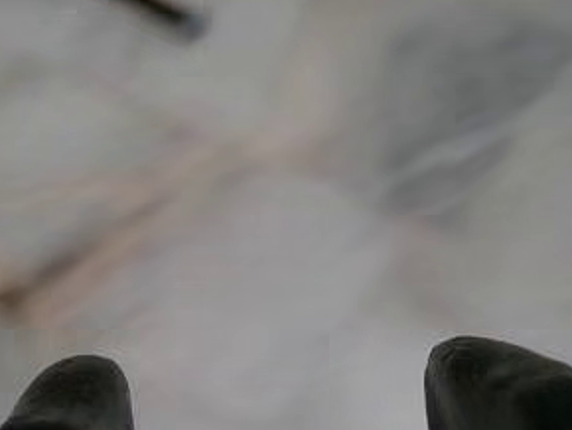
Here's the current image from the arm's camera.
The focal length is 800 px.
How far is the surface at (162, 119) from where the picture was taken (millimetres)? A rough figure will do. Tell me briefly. It's 806 mm away.
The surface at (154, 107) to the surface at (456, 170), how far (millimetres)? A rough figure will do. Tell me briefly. It comes to 307 mm.
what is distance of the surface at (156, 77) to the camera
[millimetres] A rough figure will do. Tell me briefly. 819 mm or so.
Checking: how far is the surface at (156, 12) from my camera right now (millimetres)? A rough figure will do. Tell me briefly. Looks like 788 mm.
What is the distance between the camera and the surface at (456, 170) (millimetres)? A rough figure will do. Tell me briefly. Roughly 818 mm from the viewpoint.
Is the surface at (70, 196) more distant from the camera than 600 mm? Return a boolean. true
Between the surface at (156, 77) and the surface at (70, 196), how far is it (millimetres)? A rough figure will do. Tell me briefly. Roughly 151 mm in a straight line.
